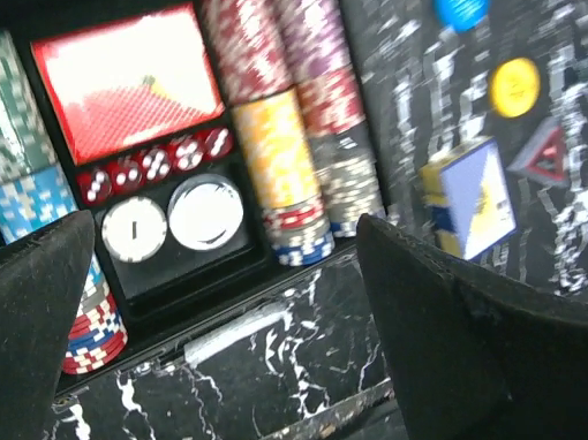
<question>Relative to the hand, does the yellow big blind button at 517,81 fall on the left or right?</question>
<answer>Right, judging by the image.</answer>
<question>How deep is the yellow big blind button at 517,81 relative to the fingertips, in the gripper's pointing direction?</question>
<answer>Around 23.9 centimetres forward.</answer>
